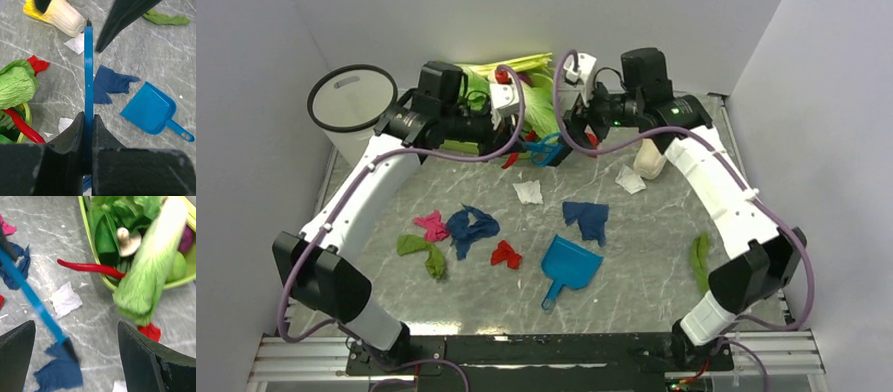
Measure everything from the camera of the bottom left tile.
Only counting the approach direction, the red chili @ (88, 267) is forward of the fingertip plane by 22.0 centimeters.
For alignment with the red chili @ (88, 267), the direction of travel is right.
